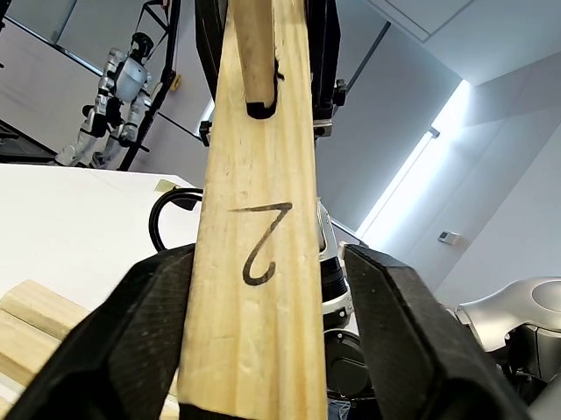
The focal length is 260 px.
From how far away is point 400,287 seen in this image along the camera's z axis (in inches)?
2.58

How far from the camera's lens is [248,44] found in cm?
8.4

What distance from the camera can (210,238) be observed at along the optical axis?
88mm

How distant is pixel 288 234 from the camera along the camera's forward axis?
0.282ft

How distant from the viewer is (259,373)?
7.2cm

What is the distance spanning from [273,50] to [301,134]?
2.8 centimetres

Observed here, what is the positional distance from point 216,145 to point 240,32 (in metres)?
0.036

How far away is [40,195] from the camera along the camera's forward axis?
49.7 centimetres

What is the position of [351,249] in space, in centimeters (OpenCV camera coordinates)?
(2.5, 0.7, 9.1)

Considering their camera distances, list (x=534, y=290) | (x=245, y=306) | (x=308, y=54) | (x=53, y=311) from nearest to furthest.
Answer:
(x=245, y=306) → (x=308, y=54) → (x=534, y=290) → (x=53, y=311)

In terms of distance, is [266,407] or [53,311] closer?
[266,407]

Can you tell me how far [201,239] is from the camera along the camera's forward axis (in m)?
0.088

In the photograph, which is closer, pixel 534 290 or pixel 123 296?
pixel 123 296

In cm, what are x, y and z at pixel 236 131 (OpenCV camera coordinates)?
(-1.7, -3.7, 10.2)

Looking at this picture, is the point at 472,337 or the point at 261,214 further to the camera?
the point at 261,214

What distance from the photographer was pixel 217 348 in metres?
0.074

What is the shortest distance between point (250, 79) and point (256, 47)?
0.036ft

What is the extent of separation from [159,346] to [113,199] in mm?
730

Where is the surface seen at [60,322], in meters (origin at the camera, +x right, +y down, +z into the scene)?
(-0.227, 0.096, 0.274)

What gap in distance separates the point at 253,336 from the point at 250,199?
4.4cm

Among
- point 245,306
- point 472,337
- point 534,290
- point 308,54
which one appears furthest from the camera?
point 534,290

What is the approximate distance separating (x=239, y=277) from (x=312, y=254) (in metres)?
0.024

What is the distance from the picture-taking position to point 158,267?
70mm
